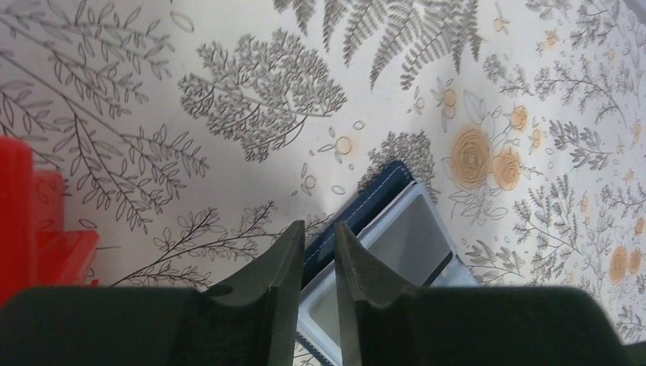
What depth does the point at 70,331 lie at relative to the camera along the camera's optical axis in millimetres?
30

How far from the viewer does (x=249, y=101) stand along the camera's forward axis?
14.2 cm

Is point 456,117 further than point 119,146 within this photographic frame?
Yes

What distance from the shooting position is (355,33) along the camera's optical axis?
164mm

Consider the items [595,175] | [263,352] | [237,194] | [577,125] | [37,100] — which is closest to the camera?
[263,352]

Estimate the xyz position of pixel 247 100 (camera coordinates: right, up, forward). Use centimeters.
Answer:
(-3.3, 3.7, 14.2)

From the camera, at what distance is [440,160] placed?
200mm

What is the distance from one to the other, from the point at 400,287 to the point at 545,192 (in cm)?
24.2

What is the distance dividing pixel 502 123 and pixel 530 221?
0.278 ft

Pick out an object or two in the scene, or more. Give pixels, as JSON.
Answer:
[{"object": "grey window pocket", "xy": [411, 229]}]

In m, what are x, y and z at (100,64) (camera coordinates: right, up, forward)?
(-0.080, 0.043, 0.115)

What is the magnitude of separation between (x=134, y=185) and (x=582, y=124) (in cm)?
33.4

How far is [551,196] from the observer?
0.265 metres

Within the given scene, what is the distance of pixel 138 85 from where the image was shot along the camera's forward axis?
12.2 cm

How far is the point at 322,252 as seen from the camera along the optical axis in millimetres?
163

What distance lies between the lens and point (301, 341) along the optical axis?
0.163 m

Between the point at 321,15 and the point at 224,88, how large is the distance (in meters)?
0.060

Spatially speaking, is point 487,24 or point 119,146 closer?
point 119,146
